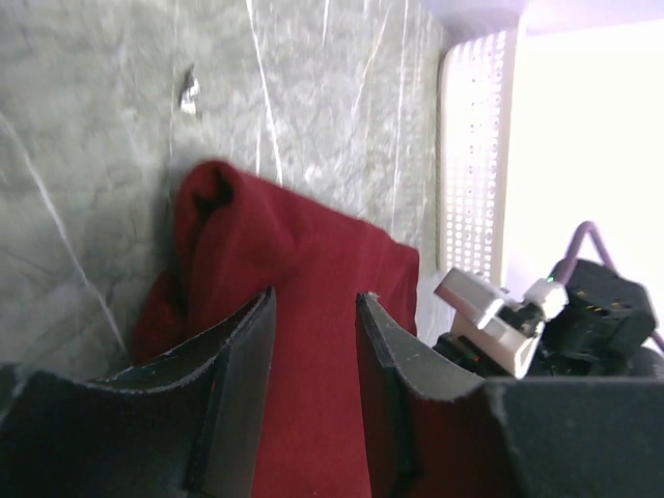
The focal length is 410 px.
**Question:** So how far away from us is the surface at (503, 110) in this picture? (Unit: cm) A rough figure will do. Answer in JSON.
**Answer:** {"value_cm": 43}

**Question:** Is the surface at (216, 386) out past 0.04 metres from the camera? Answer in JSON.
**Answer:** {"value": true}

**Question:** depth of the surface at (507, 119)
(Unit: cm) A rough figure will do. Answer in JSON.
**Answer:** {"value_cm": 43}

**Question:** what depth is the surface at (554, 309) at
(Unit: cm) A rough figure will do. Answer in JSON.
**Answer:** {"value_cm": 25}

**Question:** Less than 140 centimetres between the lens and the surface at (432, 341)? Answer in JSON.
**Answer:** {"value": true}

